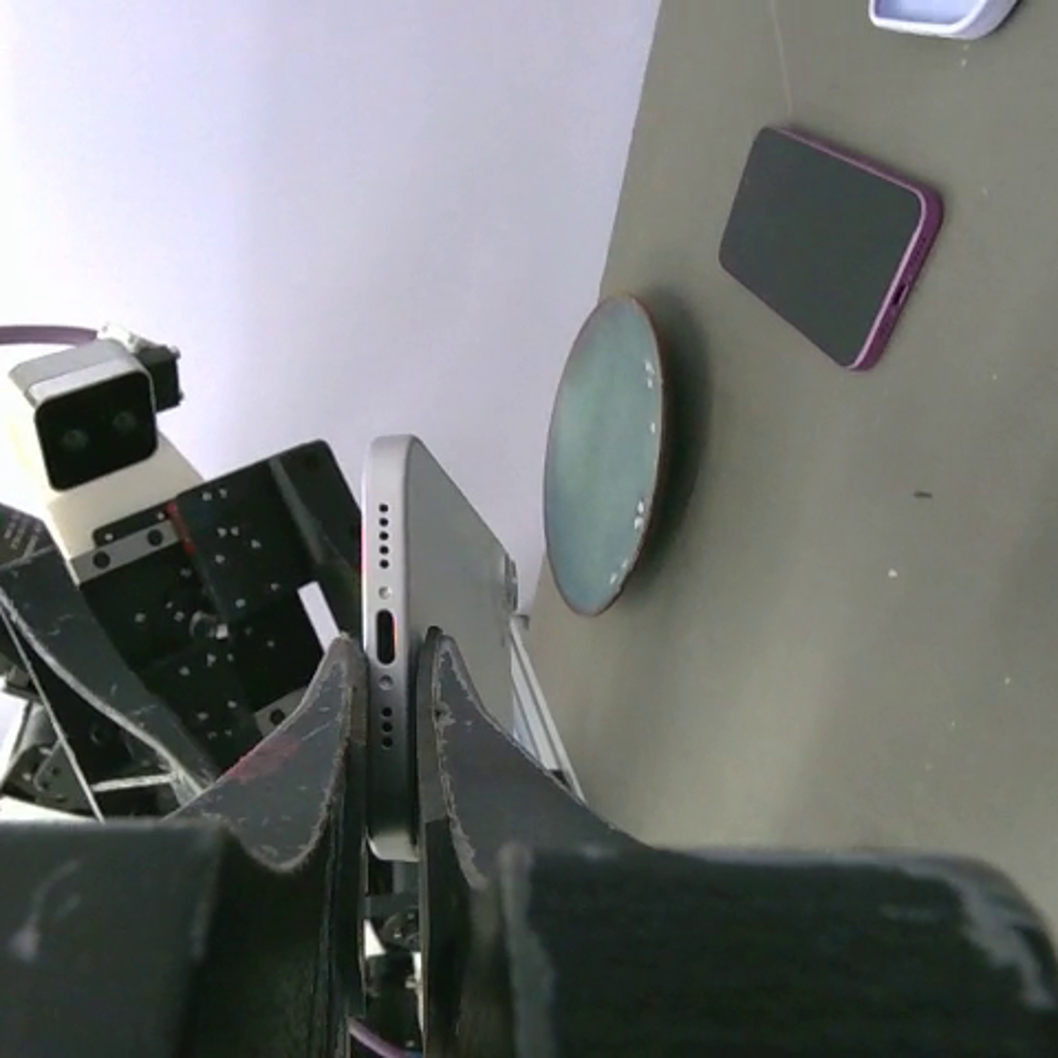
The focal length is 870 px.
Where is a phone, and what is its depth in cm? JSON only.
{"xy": [827, 236], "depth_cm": 36.4}
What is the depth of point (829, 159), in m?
0.366
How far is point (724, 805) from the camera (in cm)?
42.8
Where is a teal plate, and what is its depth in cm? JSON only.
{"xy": [611, 397], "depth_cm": 59.6}
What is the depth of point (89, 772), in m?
0.274
